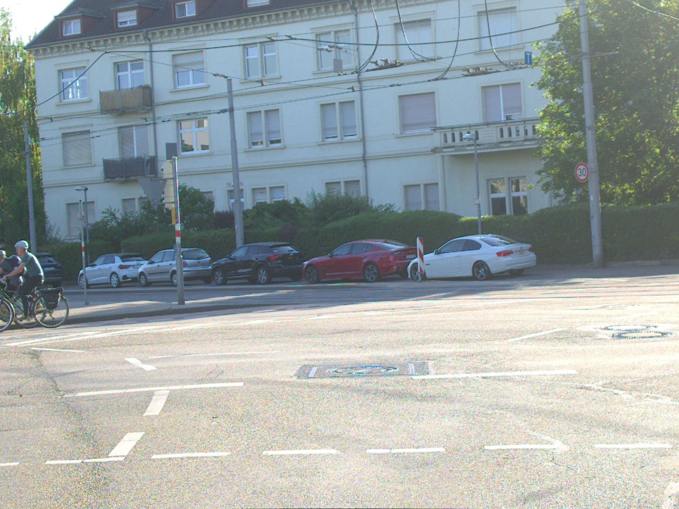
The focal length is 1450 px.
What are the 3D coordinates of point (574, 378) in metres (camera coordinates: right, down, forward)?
(2.12, 1.11, 13.13)

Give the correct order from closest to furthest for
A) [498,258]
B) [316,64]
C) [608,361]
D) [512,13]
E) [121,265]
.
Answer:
1. [608,361]
2. [498,258]
3. [121,265]
4. [512,13]
5. [316,64]

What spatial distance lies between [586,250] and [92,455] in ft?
123

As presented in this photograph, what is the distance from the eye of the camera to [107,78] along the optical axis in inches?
3146

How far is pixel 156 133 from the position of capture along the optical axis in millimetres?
78722

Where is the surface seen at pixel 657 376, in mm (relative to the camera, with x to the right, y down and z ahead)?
(2846, 1086, 13029)

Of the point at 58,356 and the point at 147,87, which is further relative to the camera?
the point at 147,87

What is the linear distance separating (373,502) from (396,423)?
112 inches

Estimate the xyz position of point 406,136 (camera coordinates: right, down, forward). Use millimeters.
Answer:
(3264, -5710, 70900)

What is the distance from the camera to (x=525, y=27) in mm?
67781

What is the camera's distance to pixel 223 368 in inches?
582

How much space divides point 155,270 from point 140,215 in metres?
10.6

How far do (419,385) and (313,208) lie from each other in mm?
47863

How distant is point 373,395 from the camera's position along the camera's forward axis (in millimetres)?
12242

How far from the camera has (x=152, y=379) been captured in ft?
46.8

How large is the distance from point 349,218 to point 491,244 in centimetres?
1168

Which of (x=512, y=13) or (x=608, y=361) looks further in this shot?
(x=512, y=13)

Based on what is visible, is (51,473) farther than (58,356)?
No

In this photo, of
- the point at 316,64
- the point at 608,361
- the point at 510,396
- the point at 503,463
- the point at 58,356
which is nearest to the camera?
the point at 503,463

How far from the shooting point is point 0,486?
8719 mm

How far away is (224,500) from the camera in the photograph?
318 inches

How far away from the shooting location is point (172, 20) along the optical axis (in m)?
78.0

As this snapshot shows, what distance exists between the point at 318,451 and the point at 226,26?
67.6 m
